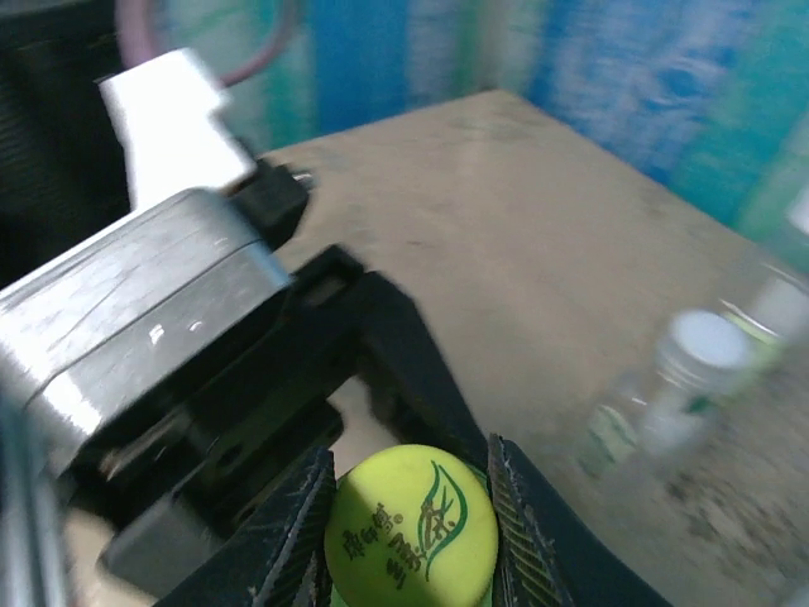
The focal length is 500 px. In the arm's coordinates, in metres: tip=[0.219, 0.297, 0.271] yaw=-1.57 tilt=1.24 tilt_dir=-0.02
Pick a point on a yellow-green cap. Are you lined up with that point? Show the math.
Yellow-green cap: at (411, 530)
Spot straight below the gripper: (412, 469)
Error right in the image ≈ -0.001 m
Error up in the image ≈ -0.016 m
Image right, in the arm's axes = (cos(yaw), sin(yaw)) = (cos(-1.57), sin(-1.57)) = (0.001, -1.000)
Image up, in the arm's axes = (-sin(yaw), cos(yaw)) = (1.000, 0.001)
Move = error right × image right + error up × image up = -0.001 × (0.001, -1.000) + (-0.016) × (1.000, 0.001) = (-0.016, 0.001) m
Goal = tip + move = (0.219, 0.297) + (-0.016, 0.001) = (0.203, 0.298) m
Distance to move = √((-0.016)² + 0.001²) = 0.016 m
Lined up (within 0.02 m)? 0.016 < 0.02, so yes
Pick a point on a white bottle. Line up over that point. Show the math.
White bottle: at (652, 417)
Spot straight below the gripper: (412, 469)
Error right in the image ≈ 0.149 m
Error up in the image ≈ 0.107 m
Image right, in the arm's axes = (cos(yaw), sin(yaw)) = (cos(-1.57), sin(-1.57)) = (0.001, -1.000)
Image up, in the arm's axes = (-sin(yaw), cos(yaw)) = (1.000, 0.001)
Move = error right × image right + error up × image up = 0.149 × (0.001, -1.000) + 0.107 × (1.000, 0.001) = (0.107, -0.149) m
Goal = tip + move = (0.219, 0.297) + (0.107, -0.149) = (0.326, 0.148) m
Distance to move = √(0.107² + (-0.149)²) = 0.183 m
Already lined up (within 0.02 m)? 0.183 ≥ 0.02, so no
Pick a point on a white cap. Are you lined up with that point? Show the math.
White cap: at (703, 350)
Spot straight below the gripper: (412, 469)
Error right in the image ≈ 0.155 m
Error up in the image ≈ 0.113 m
Image right, in the arm's axes = (cos(yaw), sin(yaw)) = (cos(-1.57), sin(-1.57)) = (0.001, -1.000)
Image up, in the arm's axes = (-sin(yaw), cos(yaw)) = (1.000, 0.001)
Move = error right × image right + error up × image up = 0.155 × (0.001, -1.000) + 0.113 × (1.000, 0.001) = (0.113, -0.155) m
Goal = tip + move = (0.219, 0.297) + (0.113, -0.155) = (0.332, 0.142) m
Distance to move = √(0.113² + (-0.155)²) = 0.192 m
Lined up (within 0.02 m)? 0.192 ≥ 0.02, so no
